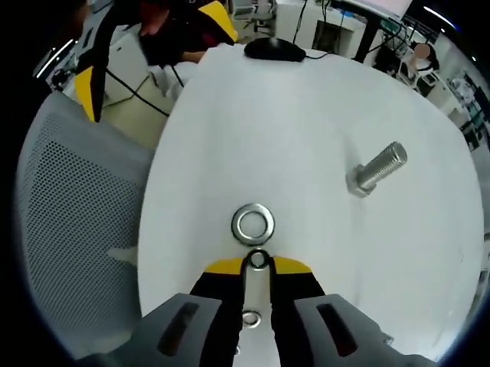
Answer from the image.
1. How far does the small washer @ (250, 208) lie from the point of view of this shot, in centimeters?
13.8 centimeters
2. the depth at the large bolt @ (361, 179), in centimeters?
12.4 centimeters
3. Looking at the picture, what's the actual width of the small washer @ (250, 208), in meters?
0.036 meters
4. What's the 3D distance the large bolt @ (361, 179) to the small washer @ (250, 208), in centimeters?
10.6 centimeters
